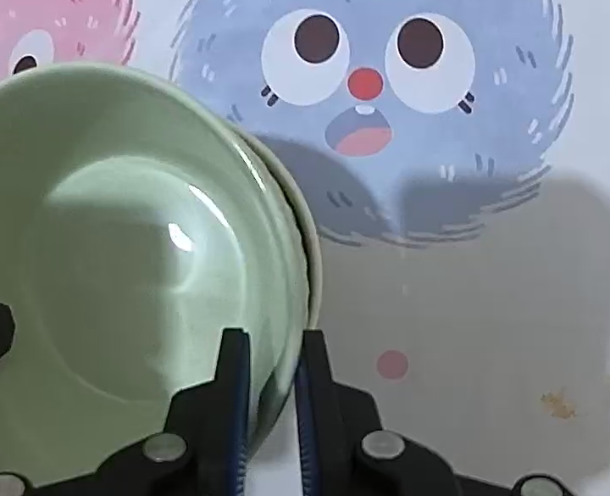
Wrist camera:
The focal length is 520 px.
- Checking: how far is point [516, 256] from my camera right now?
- 208 millimeters
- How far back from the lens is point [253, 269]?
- 151 millimeters
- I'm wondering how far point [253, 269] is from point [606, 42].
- 187 millimeters
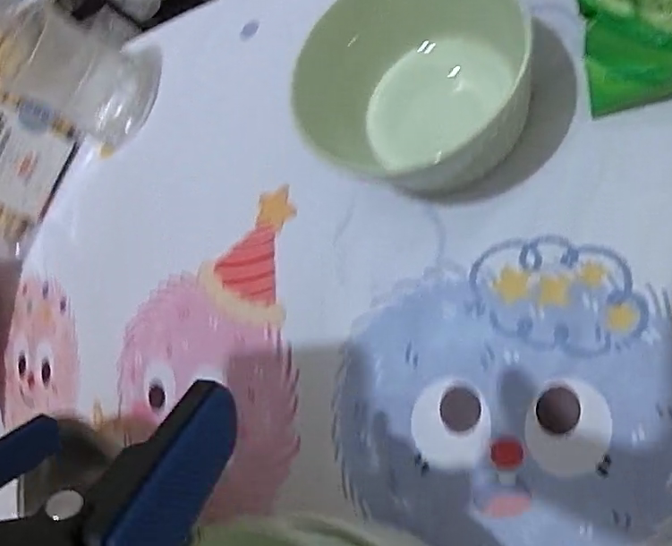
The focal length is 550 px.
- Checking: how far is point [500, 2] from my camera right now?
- 223 millimeters
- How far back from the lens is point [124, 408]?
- 371 millimeters
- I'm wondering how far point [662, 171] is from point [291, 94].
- 180 millimeters
